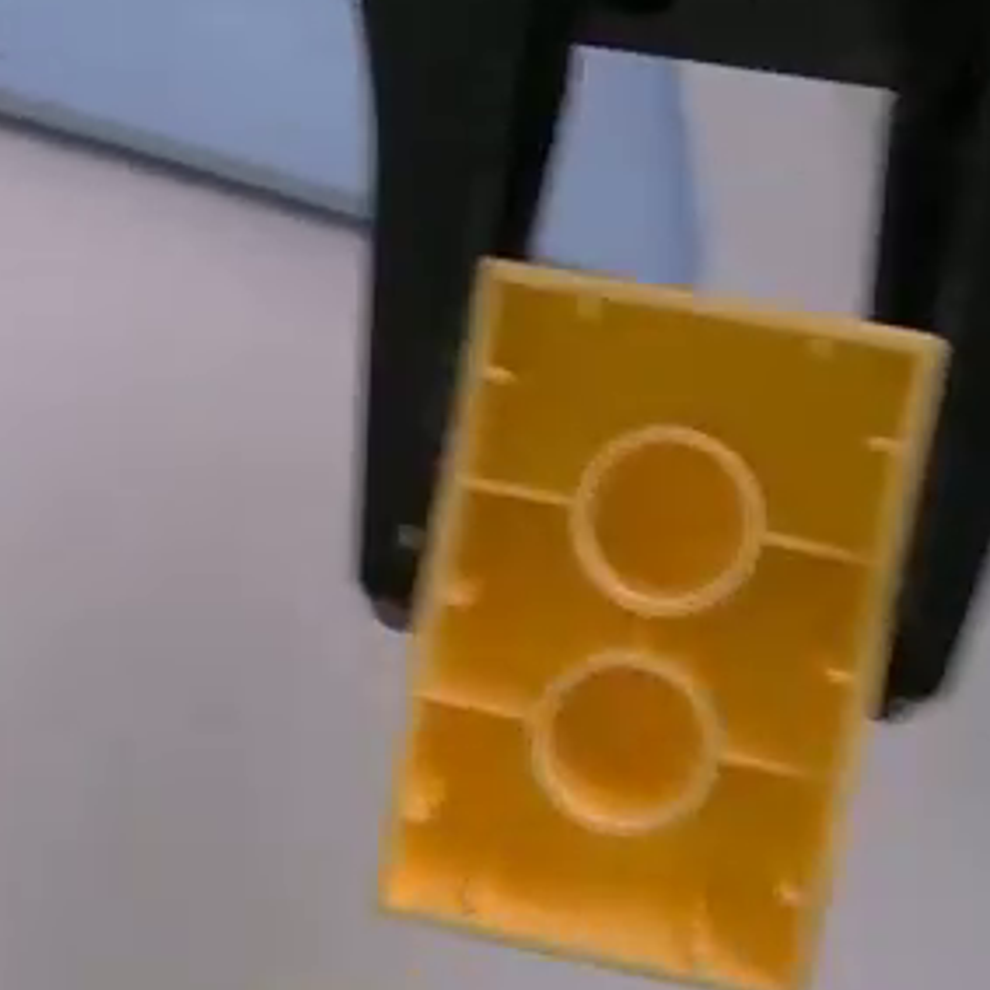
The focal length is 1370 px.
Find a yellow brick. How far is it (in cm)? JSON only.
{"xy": [659, 631], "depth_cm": 9.8}
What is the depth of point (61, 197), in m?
0.44
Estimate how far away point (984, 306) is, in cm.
9.1
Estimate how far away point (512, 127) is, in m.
0.10
